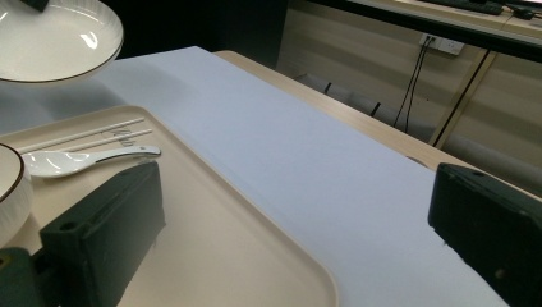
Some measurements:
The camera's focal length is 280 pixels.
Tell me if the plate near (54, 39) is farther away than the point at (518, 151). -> no
